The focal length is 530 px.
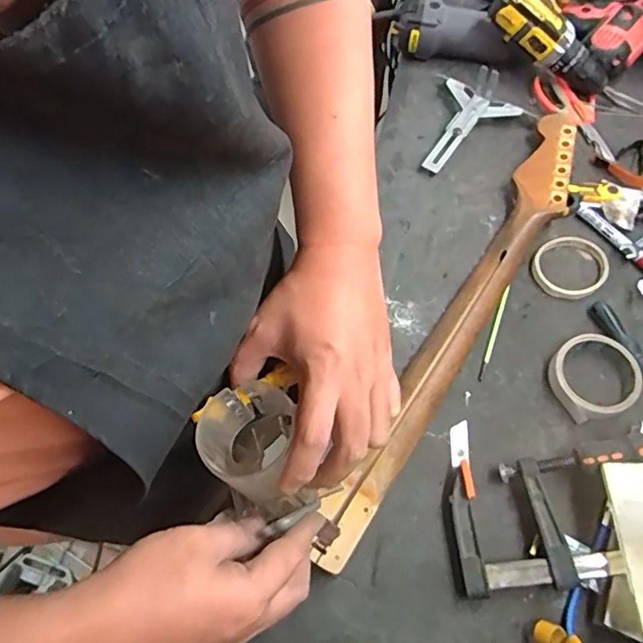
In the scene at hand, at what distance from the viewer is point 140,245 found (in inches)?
9.56

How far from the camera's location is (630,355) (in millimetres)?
581

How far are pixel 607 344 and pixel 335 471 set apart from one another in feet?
1.265

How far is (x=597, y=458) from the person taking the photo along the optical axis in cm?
50.9

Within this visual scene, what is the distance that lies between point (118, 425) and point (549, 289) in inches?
21.81

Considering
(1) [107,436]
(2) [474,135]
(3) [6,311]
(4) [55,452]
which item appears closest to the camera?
(3) [6,311]

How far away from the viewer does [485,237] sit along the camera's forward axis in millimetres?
687

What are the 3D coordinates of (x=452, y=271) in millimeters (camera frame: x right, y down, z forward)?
(162, -62, 655)

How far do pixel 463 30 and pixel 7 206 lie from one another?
0.794 meters

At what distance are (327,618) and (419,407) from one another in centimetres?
22.1

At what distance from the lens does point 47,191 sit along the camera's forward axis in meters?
0.197

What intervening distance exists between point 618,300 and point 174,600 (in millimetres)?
586

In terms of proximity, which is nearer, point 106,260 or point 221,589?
point 106,260

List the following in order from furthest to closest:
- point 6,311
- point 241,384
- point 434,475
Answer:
point 434,475, point 241,384, point 6,311

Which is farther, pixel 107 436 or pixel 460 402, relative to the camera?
pixel 460 402

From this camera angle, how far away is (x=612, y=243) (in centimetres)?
66.1

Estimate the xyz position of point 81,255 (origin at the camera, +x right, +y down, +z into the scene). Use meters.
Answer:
(-0.098, -0.027, 0.216)

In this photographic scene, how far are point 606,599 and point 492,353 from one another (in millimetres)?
256

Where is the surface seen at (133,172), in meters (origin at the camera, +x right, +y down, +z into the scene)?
(-0.083, -0.066, 0.232)

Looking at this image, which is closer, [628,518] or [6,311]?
[6,311]

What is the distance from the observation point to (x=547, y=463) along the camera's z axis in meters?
0.525

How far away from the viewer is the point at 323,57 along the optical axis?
355 mm

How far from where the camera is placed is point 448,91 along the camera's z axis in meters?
0.779
